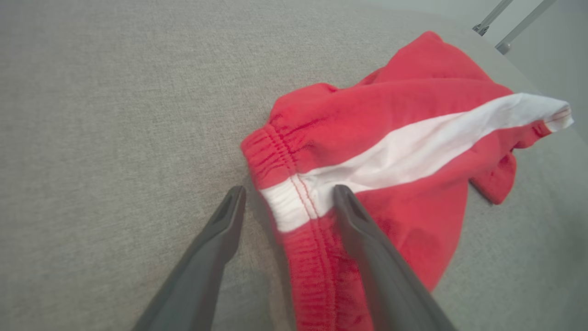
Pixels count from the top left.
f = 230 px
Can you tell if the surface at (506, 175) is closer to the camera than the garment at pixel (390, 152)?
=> No
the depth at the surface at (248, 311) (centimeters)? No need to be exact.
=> 11 cm
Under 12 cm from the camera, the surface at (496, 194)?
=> No
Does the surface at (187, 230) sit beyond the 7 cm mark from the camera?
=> Yes
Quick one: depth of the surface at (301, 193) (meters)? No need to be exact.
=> 0.10 m
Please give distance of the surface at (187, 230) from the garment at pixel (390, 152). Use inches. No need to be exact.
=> 4 in
